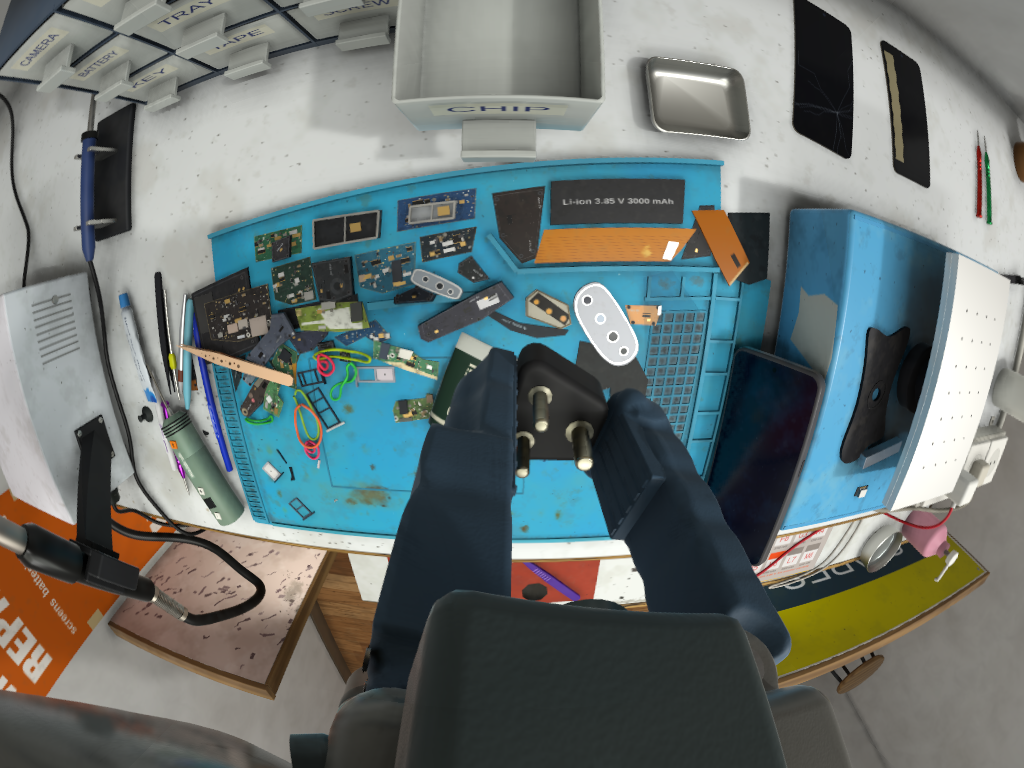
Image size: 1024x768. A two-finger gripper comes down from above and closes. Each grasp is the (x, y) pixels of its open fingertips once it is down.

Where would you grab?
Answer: [[687, 54], [699, 147]]

